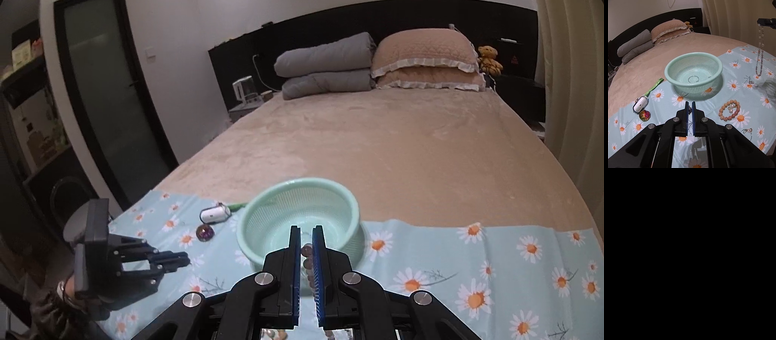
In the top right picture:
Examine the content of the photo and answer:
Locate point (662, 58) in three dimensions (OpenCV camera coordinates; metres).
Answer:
(-0.225, -0.194, 0.563)

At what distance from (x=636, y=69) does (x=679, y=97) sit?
57.0 centimetres

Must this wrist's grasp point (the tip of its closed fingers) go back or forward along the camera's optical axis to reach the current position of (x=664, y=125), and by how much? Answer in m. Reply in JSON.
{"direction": "back", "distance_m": 0.063}

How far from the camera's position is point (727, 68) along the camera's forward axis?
338 mm

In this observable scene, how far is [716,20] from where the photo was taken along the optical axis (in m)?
1.14

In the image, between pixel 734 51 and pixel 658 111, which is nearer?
pixel 658 111

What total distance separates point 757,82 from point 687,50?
51.3cm

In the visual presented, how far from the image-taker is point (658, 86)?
334mm

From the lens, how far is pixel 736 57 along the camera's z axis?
0.39 metres

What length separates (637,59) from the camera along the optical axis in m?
0.80

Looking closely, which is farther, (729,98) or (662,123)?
(729,98)

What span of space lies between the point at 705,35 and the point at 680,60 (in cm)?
82.9

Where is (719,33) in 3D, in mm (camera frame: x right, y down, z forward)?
(558, -1010, 1302)

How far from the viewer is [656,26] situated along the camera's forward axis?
107.6cm

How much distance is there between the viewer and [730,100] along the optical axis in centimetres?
23.4

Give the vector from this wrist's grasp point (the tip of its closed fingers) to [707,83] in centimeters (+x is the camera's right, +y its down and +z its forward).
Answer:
(4.5, -3.6, 8.2)

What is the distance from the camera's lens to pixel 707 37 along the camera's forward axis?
0.80 meters

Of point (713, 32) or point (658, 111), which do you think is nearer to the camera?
point (658, 111)

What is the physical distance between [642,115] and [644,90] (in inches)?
5.73

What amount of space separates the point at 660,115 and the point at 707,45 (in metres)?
0.60

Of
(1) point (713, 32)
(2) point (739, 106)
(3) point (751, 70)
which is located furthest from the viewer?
(1) point (713, 32)

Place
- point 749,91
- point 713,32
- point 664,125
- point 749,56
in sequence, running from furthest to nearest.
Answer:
point 713,32, point 749,56, point 749,91, point 664,125

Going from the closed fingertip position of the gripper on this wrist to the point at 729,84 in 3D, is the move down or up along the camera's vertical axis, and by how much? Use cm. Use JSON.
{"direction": "up", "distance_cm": 3.4}

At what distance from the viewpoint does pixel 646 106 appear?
27.9 cm

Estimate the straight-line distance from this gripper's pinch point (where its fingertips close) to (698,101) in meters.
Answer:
0.13

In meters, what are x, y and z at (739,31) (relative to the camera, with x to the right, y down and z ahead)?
(0.781, -0.857, 0.911)

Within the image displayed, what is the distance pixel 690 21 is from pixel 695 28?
9.83 inches
